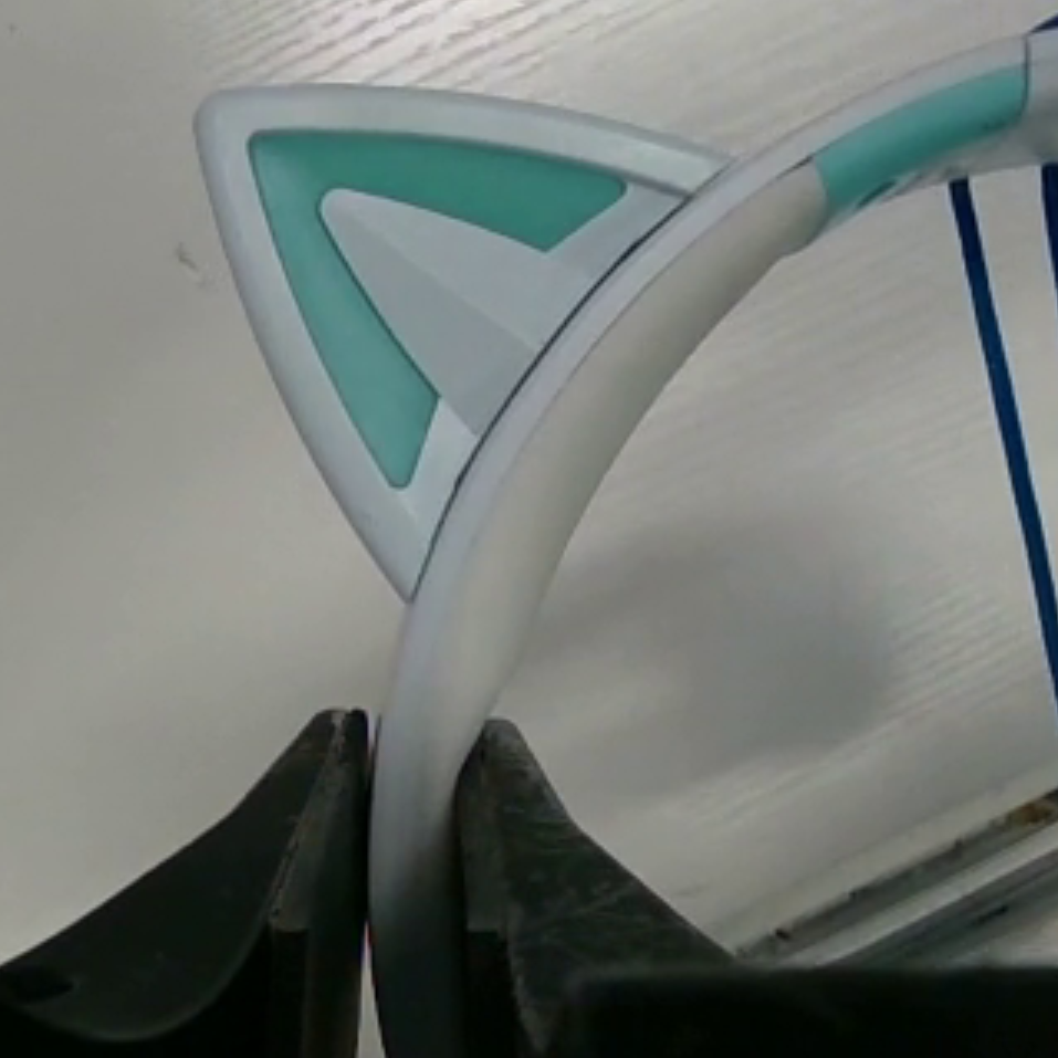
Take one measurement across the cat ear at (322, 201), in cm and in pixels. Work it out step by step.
True size ≈ 4.5 cm
Edge pixels: (199, 112), (537, 358)
Size in pixels = sqrt((537 - 199)^2 + (358 - 112)^2) = 418 px
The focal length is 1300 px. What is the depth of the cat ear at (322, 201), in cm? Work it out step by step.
Distance from the camera = focal length * true size / size in pixels = 1300 * 4.5 / 418 = 14.0 cm
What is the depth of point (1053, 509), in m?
0.295
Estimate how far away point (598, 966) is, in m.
0.078
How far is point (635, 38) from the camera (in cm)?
28.0
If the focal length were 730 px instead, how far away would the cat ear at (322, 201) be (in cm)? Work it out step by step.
Distance from the camera = focal length * true size / size in pixels = 730 * 4.5 / 418 = 7.9 cm
